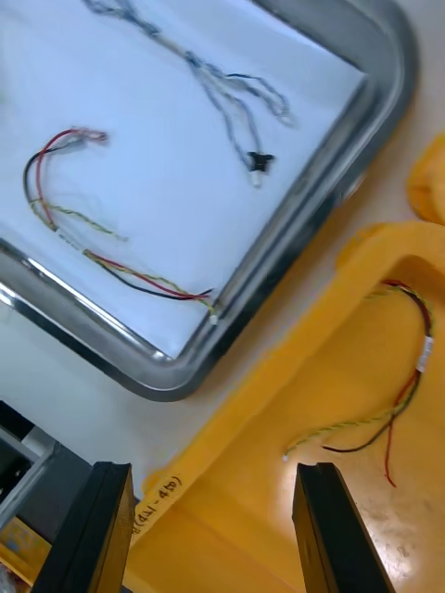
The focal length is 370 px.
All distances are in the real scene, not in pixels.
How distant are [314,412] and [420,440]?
73 millimetres

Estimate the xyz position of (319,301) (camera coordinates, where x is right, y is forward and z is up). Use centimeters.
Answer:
(4.9, 17.1, -0.3)

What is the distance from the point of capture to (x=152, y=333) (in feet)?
0.879

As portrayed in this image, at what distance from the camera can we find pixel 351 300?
0.551ft

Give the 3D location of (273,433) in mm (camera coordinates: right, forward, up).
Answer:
(43, 272, -102)

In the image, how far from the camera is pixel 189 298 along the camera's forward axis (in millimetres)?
253

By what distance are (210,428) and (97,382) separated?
13.1 centimetres

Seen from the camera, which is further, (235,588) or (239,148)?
(235,588)

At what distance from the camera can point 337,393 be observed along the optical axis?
0.252m

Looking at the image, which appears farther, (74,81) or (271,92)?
(74,81)

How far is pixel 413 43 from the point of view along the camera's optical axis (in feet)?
0.530

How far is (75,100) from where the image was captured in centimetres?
23.1

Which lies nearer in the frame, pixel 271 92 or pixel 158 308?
pixel 271 92

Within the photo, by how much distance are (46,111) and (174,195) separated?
0.101m

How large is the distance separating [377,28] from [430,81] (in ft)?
0.165

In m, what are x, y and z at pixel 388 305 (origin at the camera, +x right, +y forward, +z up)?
(0.109, 0.228, -0.006)

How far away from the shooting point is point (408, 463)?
257 millimetres

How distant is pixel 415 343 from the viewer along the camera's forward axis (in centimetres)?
23.1

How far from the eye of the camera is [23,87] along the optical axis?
235 mm

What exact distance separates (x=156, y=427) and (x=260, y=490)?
97 mm

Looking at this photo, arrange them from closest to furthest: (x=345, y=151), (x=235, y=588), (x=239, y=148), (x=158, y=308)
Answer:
(x=345, y=151)
(x=239, y=148)
(x=158, y=308)
(x=235, y=588)

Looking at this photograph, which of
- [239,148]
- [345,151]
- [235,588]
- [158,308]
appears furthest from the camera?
[235,588]

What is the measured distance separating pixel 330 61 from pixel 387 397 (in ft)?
0.687
